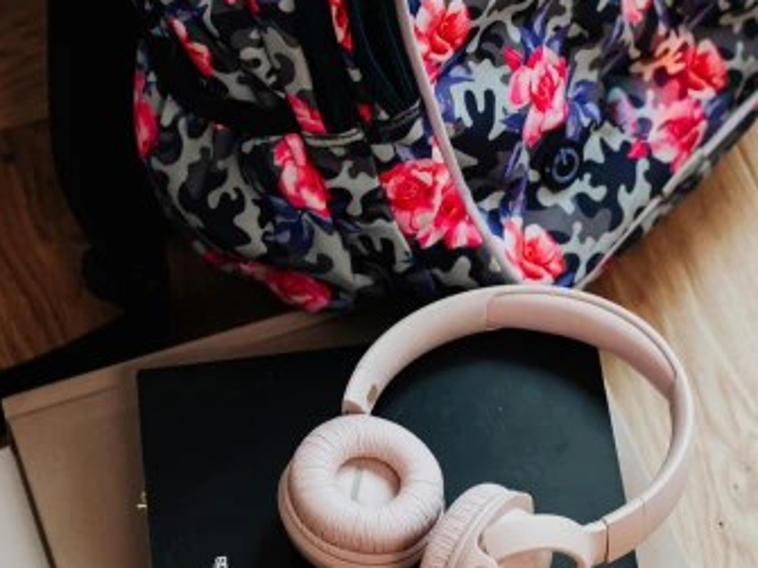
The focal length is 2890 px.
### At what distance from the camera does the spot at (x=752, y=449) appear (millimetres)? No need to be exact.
1267 mm

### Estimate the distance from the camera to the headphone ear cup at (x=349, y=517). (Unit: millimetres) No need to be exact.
1123 mm

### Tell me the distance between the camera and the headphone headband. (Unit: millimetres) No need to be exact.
1199 mm

